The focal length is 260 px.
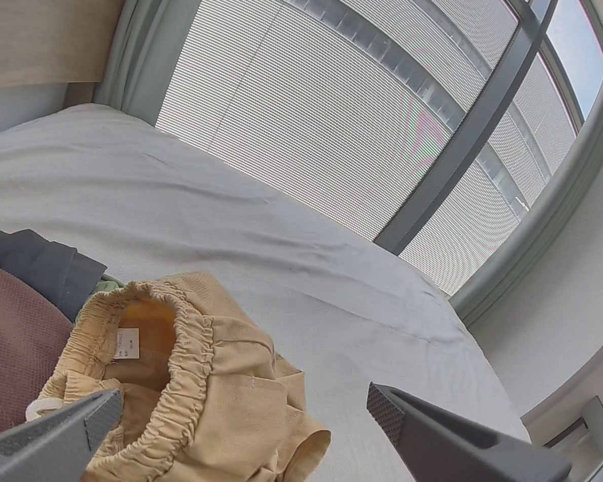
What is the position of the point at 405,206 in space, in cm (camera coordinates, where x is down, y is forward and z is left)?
(-19.8, 147.8, -59.0)

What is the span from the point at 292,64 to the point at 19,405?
4.101ft

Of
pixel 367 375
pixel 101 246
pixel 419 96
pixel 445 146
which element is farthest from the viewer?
pixel 445 146

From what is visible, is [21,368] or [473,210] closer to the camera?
[21,368]

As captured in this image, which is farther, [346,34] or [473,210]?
[473,210]

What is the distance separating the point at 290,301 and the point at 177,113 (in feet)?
3.130

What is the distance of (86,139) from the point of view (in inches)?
19.24

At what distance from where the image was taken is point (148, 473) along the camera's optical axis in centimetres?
8.3

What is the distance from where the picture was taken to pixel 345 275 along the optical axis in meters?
0.753

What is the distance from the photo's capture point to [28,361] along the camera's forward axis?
10.9cm

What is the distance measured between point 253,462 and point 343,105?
1.273 m

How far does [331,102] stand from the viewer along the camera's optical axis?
1.114m

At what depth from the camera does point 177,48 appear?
76.5 cm

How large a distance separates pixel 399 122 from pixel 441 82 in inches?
12.73

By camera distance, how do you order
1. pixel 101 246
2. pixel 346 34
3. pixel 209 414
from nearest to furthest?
pixel 209 414
pixel 101 246
pixel 346 34

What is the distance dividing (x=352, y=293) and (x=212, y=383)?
59.4cm

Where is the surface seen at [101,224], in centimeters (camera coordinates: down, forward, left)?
(-3.0, 32.1, 29.8)

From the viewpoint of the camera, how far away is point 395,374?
0.502 metres

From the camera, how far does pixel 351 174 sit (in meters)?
1.323

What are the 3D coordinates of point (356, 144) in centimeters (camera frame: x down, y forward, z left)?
(-46.0, 124.5, -27.3)

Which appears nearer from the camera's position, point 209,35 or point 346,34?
point 209,35

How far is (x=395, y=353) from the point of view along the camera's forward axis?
569 mm

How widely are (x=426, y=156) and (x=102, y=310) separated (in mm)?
1553
